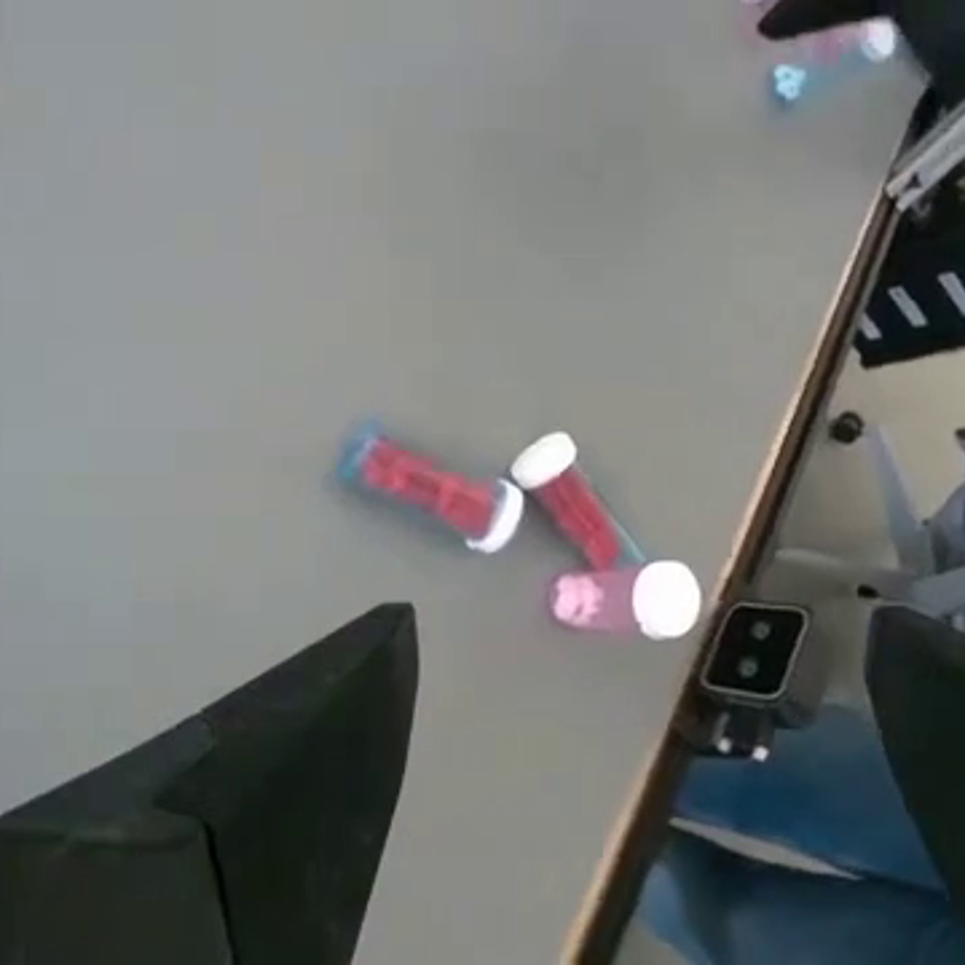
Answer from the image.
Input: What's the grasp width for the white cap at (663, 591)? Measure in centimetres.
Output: 2.4 cm
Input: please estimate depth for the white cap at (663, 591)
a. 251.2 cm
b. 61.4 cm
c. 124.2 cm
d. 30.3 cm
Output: d.
